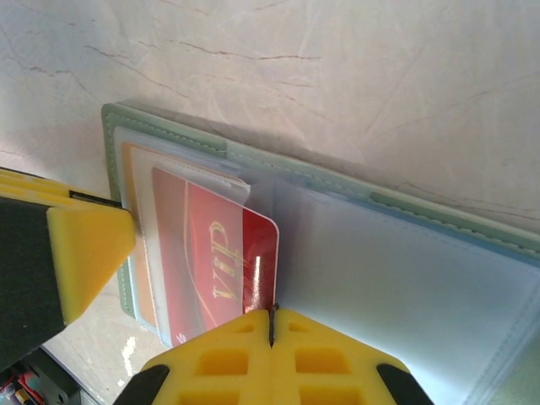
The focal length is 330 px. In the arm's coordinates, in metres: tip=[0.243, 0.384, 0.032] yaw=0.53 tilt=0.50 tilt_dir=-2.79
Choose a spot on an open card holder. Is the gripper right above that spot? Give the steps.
Open card holder: pixel (422, 278)
Where the gripper would land: (291, 301)
Error right in the picture ~ 0.035 m
Error up in the picture ~ 0.019 m
Picture right, in the arm's axes = (cos(yaw), sin(yaw)) = (cos(0.53), sin(0.53)) = (0.863, 0.506)
Picture up, in the arm's axes = (-sin(yaw), cos(yaw)) = (-0.506, 0.863)
Move = error right * picture right + error up * picture up = 0.035 * (0.863, 0.506) + 0.019 * (-0.506, 0.863) = (0.021, 0.034) m
Goal = tip + move = (0.243, 0.384) + (0.021, 0.034) = (0.264, 0.418) m
Distance to move = sqrt(0.021**2 + 0.034**2) = 0.040 m
Lined up (within 0.02 m)? 0.040 >= 0.02, so no
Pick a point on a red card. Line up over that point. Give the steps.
Red card: pixel (224, 253)
Where the gripper would land: (291, 301)
Error right in the picture ~ -0.023 m
Error up in the picture ~ 0.011 m
Picture right, in the arm's axes = (cos(yaw), sin(yaw)) = (cos(0.53), sin(0.53)) = (0.863, 0.506)
Picture up, in the arm's axes = (-sin(yaw), cos(yaw)) = (-0.506, 0.863)
Move = error right * picture right + error up * picture up = -0.023 * (0.863, 0.506) + 0.011 * (-0.506, 0.863) = (-0.025, -0.002) m
Goal = tip + move = (0.243, 0.384) + (-0.025, -0.002) = (0.218, 0.382) m
Distance to move = sqrt((-0.025)**2 + (-0.002)**2) = 0.025 m
Already lined up (within 0.02 m)? 0.025 >= 0.02, so no
